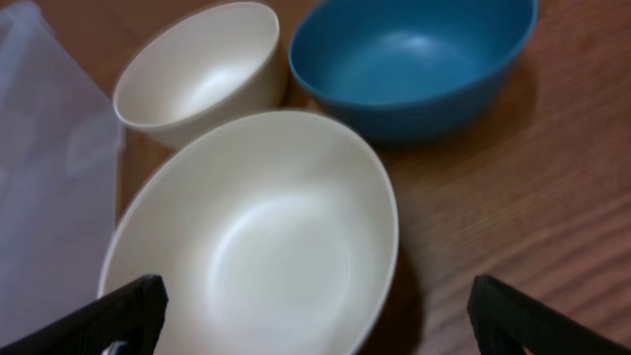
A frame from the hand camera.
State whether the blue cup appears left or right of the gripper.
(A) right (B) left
A
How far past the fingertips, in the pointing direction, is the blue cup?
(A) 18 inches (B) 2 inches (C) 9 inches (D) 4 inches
C
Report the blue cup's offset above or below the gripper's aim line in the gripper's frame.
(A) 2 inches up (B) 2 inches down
A
